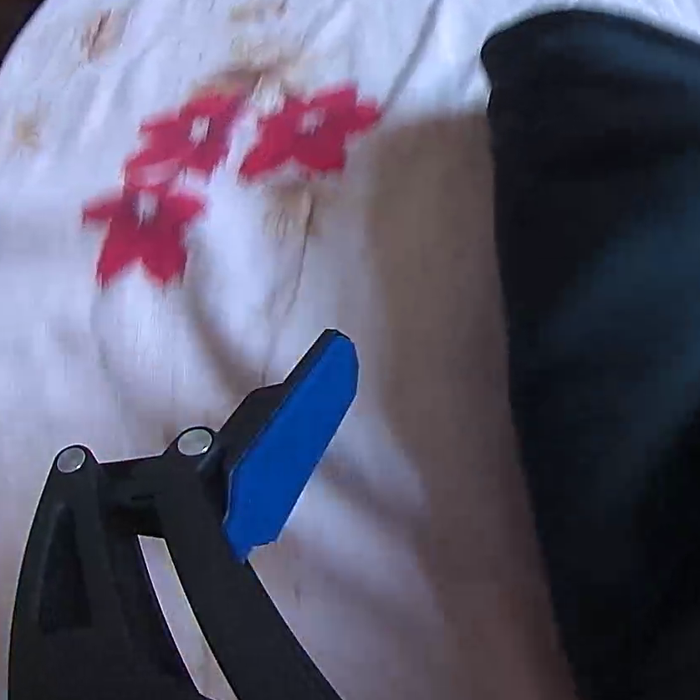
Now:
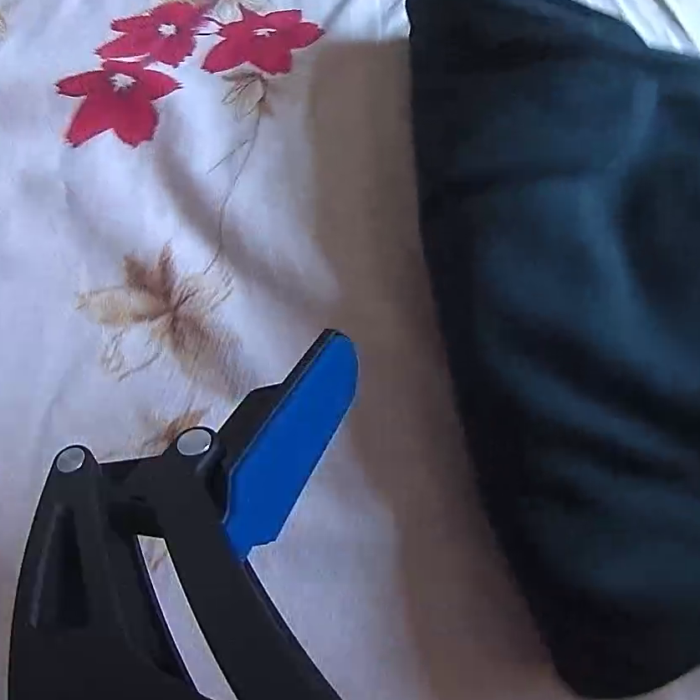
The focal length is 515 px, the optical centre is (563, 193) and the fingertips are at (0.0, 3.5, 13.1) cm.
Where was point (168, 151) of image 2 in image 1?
[199, 298]
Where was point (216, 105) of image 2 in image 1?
[254, 229]
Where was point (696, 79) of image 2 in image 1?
out of view
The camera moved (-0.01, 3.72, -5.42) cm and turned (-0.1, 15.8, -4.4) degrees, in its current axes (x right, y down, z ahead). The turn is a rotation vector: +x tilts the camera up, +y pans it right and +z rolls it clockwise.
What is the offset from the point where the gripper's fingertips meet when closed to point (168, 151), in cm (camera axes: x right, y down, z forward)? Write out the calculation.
Match in image 1: (199, 298)
Lens distortion: large, but it has little effect on this depth
With the camera's turn undone = (199, 298) rotated by (0.1, -15.8, 4.4) degrees = (-84, 285)
Shift in x = -84 − 168 = -252 px
Pixels from centre = -84 − 563 = -647 px
Depth = (focal length × move right − pixels from centre × move ahead) ÷ shift = (515 × (-0.01) − (-647) × (-5.42)) ÷ (-252) = (-5.15 − 3506.74) ÷ (-252) = -3511.89 ÷ (-252) = 13.9 cm
Right of the camera ≈ -13.7 cm
Down from the camera ≈ -1.5 cm
From the fingertips = (right, down, depth) − fingertips = (-13.7, -1.5, 13.9) − (0.0, 3.5, 13.1) = (-13.7, -5.0, 0.8) cm
If I closed now, would that point be between the fingertips? no
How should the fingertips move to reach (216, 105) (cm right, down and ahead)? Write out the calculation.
Match in image 1: (254, 229)
Lens distortion: too large to triangulate
Estimated depth ≈ 16.5 cm
Right of the camera ≈ -13.5 cm
Down from the camera ≈ -3.4 cm
From the fingertips = (right, down, depth) − fingertips = (-13.5, -3.4, 16.5) − (0.0, 3.5, 13.1) = (-13.5, -6.9, 3.4) cm
If I closed now, would that point be between the fingertips? no
